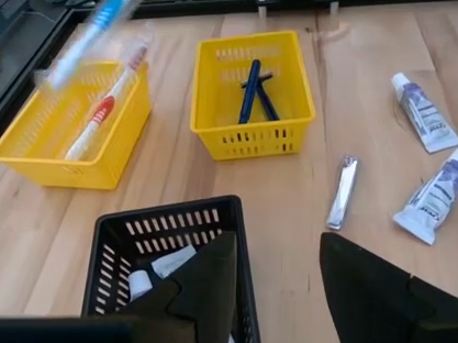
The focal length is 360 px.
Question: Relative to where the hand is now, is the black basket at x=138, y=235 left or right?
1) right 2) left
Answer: 2

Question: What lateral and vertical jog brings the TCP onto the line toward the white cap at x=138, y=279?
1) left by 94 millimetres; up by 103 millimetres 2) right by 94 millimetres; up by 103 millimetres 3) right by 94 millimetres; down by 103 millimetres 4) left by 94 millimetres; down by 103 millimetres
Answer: 4

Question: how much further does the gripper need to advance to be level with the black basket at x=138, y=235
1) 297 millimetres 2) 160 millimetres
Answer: 2

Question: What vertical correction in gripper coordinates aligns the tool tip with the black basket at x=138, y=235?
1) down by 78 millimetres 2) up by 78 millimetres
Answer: 1

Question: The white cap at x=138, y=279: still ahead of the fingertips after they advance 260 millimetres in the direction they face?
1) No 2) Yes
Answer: 1

